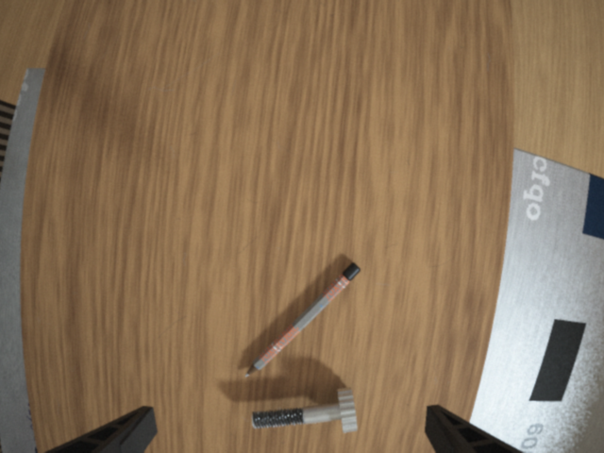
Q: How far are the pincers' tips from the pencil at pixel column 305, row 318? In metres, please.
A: Estimated at 0.103 m.
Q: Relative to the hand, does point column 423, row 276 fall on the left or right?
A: From what I can see, right.
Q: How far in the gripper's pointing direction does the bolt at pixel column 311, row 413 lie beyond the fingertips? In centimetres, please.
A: About 9.0 cm, forward only.
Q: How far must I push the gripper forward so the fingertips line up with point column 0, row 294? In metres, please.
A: 0.110 m.
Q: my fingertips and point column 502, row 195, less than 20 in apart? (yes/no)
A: yes
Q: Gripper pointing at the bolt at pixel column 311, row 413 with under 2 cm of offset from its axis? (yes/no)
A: no
